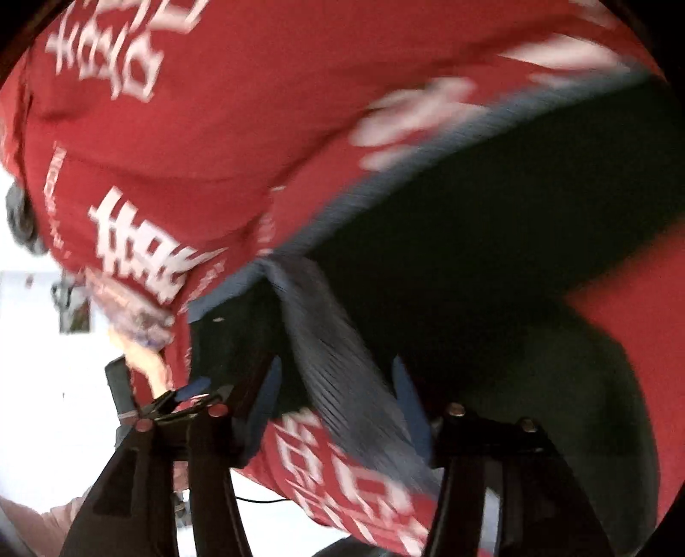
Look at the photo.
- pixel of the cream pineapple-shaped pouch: cream pineapple-shaped pouch not found
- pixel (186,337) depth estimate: 58.9 cm
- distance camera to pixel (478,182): 15.4 cm
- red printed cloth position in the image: (193,129)
